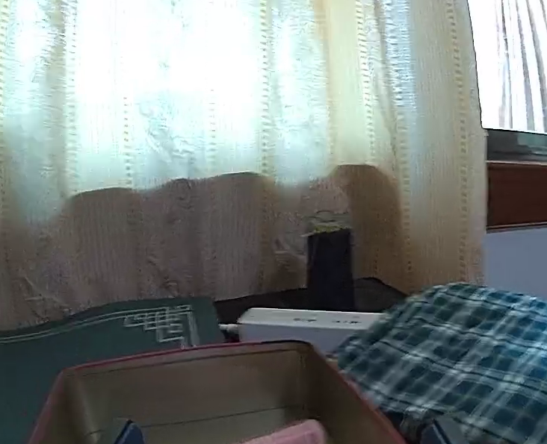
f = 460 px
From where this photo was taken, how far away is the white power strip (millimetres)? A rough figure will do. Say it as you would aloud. four hundred thirty-four millimetres
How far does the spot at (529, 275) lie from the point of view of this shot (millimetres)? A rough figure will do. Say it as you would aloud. seven hundred ninety millimetres
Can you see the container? yes
